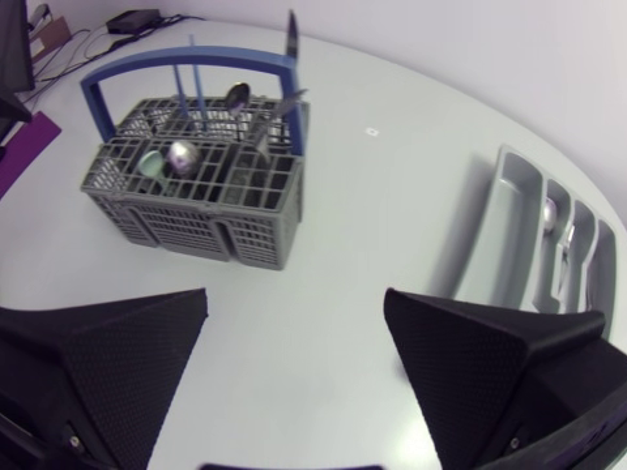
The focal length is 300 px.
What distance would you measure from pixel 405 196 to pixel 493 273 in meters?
0.159

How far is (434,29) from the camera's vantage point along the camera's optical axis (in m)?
0.468

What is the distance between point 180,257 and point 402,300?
0.303 meters

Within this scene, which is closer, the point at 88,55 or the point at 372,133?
the point at 372,133

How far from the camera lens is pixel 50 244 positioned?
1.065 feet

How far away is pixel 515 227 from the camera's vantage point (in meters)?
0.367

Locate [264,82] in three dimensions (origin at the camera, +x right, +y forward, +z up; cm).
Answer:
(-9.2, 51.0, 29.1)

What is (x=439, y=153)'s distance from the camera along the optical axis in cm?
43.3

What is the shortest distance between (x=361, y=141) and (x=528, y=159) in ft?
0.897

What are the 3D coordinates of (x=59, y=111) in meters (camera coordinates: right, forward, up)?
(-0.643, 0.497, 0.306)

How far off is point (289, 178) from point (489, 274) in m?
0.280

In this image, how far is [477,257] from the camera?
292 millimetres

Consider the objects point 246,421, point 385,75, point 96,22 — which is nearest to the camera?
point 246,421

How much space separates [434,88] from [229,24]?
608 millimetres

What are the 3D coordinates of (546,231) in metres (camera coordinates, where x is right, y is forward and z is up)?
(0.361, 0.355, 0.000)

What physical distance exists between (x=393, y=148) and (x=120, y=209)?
0.381 m

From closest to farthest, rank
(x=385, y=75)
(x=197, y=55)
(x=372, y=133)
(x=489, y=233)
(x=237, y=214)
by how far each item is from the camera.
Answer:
(x=197, y=55) → (x=237, y=214) → (x=489, y=233) → (x=372, y=133) → (x=385, y=75)

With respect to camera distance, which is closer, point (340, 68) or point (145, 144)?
point (145, 144)

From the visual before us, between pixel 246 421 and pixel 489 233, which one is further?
pixel 489 233

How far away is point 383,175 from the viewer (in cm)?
40.3

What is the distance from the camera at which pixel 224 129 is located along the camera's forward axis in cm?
27.6

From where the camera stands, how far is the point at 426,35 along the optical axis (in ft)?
1.609

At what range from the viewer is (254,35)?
0.631 metres
